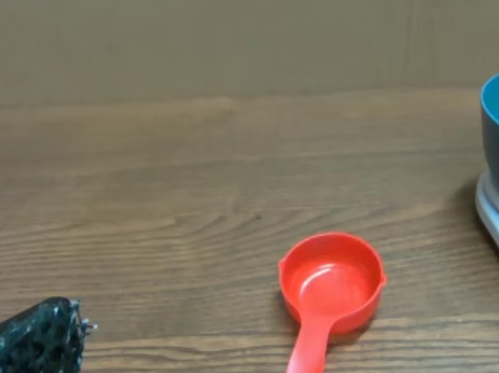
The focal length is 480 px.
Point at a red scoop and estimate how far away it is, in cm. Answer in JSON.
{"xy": [331, 267], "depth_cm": 32.1}
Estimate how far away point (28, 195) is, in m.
0.431
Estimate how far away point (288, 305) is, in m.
0.285
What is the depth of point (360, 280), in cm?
31.1
